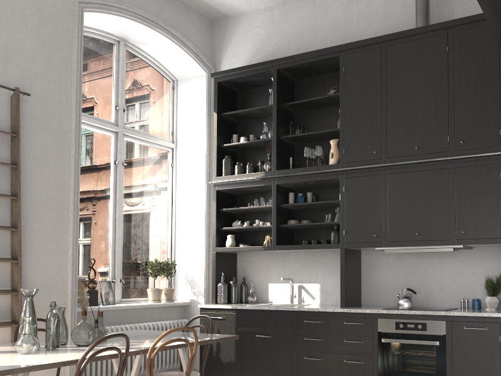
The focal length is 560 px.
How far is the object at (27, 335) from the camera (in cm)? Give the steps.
Edges: (27, 316), (27, 353)
Real span ≈ 22.6 cm
Apparent span = 353 - 316 = 37 px
Depth = focal length * real span / apparent span = 560 * 22.6 / 37 = 342.1 cm
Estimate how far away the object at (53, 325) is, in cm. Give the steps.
Edges: (53, 301), (52, 349)
Real span ≈ 31.7 cm
Apparent span = sqrt((53 - 52)^2 + (349 - 301)^2) = 48 px
Depth = focal length * real span / apparent span = 560 * 31.7 / 48 = 369.8 cm
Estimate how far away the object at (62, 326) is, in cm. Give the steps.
Edges: (61, 306), (64, 345)
Real span ≈ 26.3 cm
Apparent span = sqrt((64 - 61)^2 + (345 - 306)^2) = 39 px
Depth = focal length * real span / apparent span = 560 * 26.3 / 39 = 377.6 cm
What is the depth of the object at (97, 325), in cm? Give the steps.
Edges: (90, 304), (96, 339)
Real span ≈ 25.5 cm
Apparent span = sqrt((96 - 90)^2 + (339 - 304)^2) = 36 px
Depth = focal length * real span / apparent span = 560 * 25.5 / 36 = 396.7 cm
